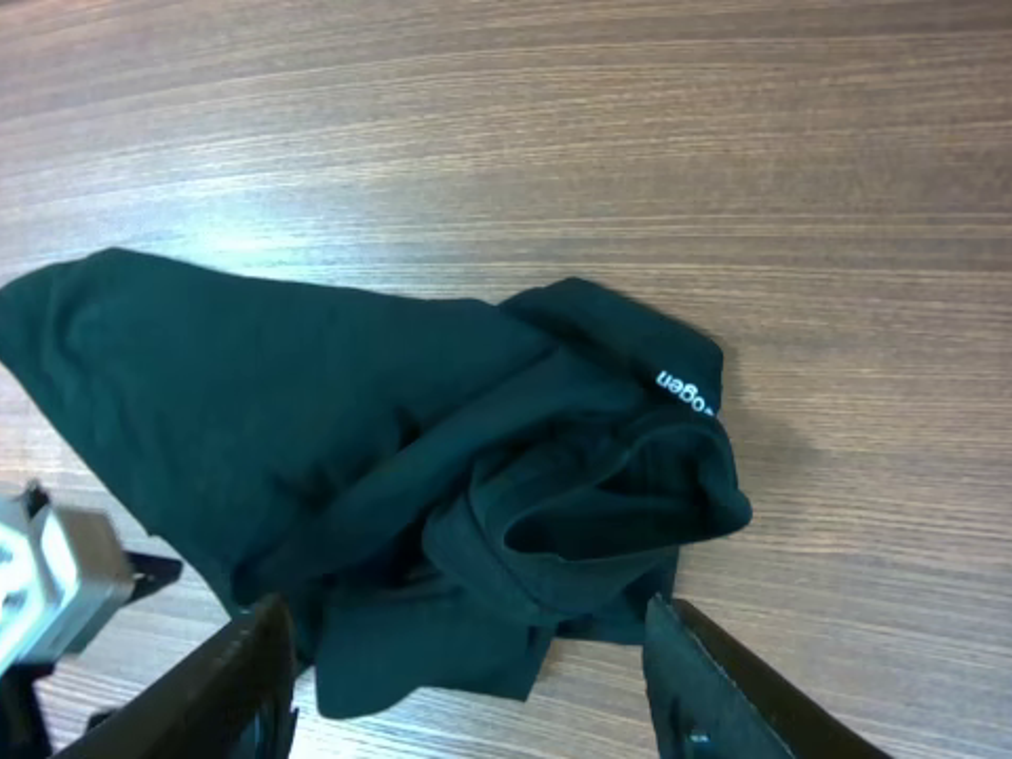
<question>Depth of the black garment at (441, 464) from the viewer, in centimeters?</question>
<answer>Estimated at 34.7 cm.</answer>
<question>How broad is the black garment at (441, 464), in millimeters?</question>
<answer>Probably around 246 mm.</answer>
